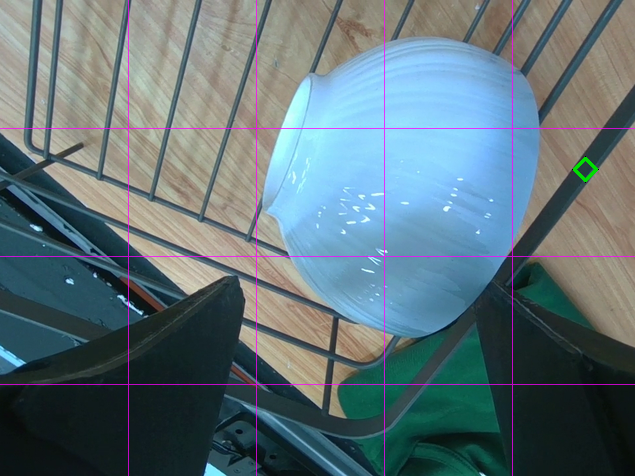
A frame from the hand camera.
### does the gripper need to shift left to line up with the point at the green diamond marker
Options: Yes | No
No

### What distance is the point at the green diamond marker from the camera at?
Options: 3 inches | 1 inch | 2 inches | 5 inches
5 inches

